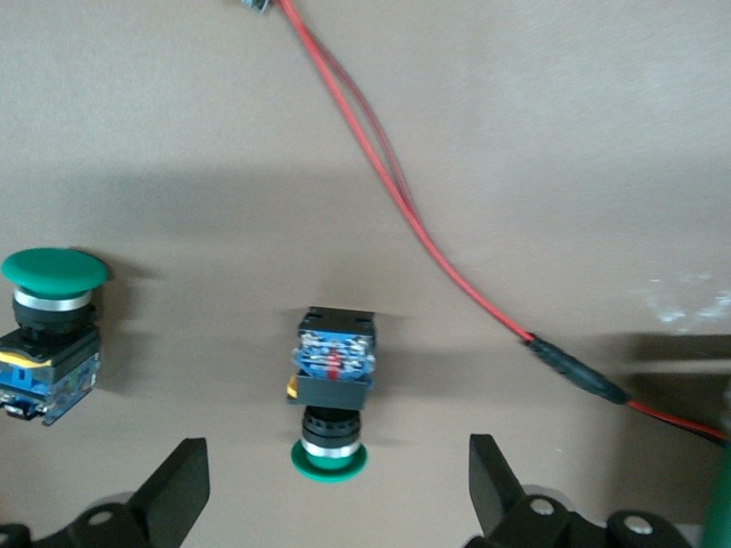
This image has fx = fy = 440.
gripper aim correction toward the green-capped button at (54, 273) (inches; count right and down as positive) ... -5.1, -2.4
fingertips to the green-capped button at (54, 273) along approach axis (inches) ... 1.5
